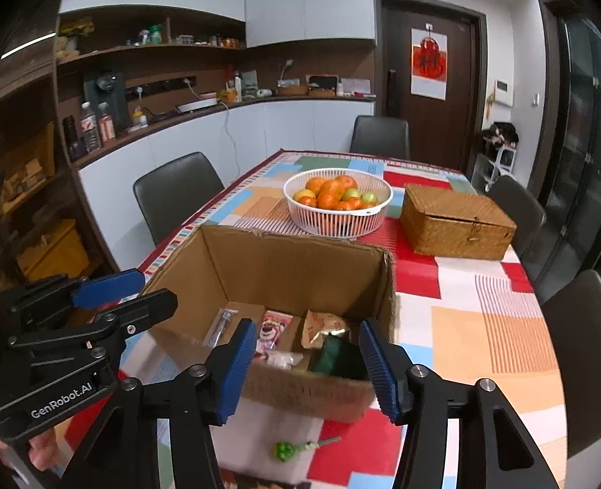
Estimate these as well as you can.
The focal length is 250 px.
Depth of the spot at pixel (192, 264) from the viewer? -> 28.5 cm
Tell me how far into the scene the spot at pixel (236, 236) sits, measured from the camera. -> 28.5 cm
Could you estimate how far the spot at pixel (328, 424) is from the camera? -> 22.5 cm
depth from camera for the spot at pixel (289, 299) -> 32.7 cm
